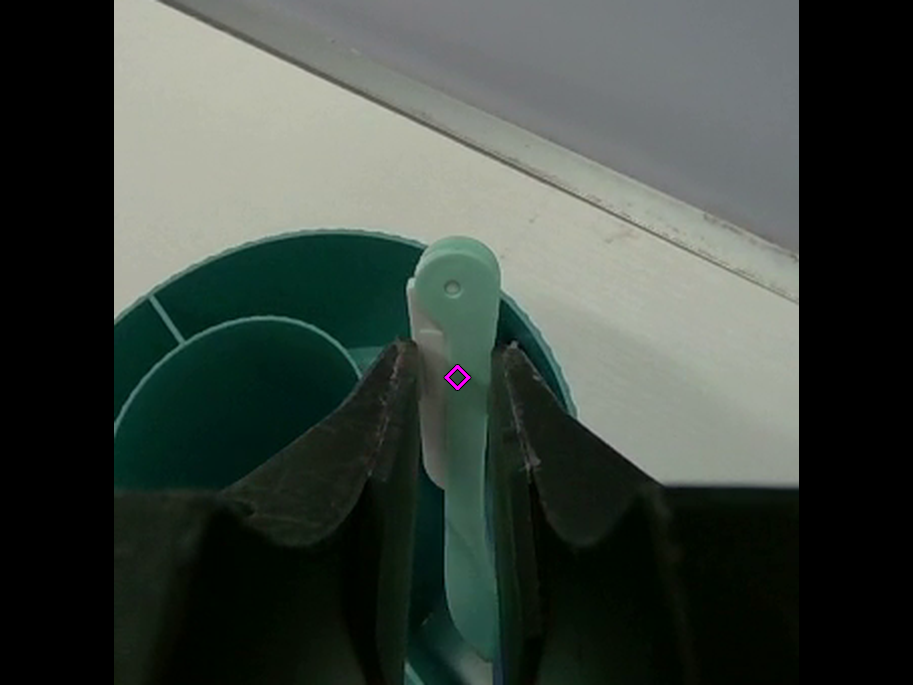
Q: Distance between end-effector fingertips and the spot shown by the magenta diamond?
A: 0.004 meters
